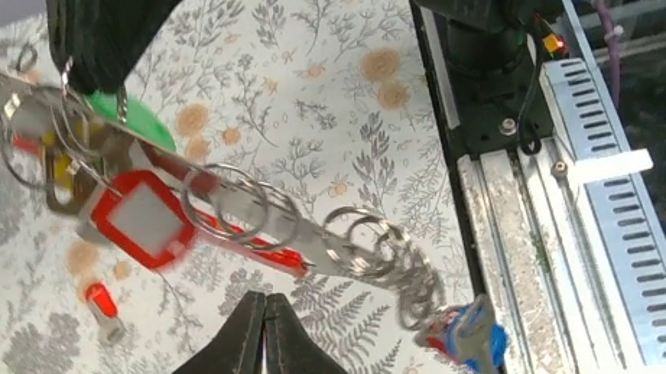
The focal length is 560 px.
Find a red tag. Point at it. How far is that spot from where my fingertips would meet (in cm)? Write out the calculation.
Where the fingertips would meet: pixel (256, 304), depth ~ 14.9 cm
Red tag: pixel (140, 215), depth ~ 14.3 cm
Ahead = object depth - fingertip depth = 14.3 - 14.9 = -0.6 cm
Right of the fingertips ~ -2.9 cm
Down from the fingertips ~ -2.3 cm
Straight-line distance = sqrt(ahead**2 + right**2 + down**2) = sqrt((-0.6)**2 + (-2.9)**2 + (-2.3)**2) = 3.7 cm
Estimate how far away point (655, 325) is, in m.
0.39
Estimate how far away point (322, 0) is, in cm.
60.4
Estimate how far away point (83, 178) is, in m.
0.13
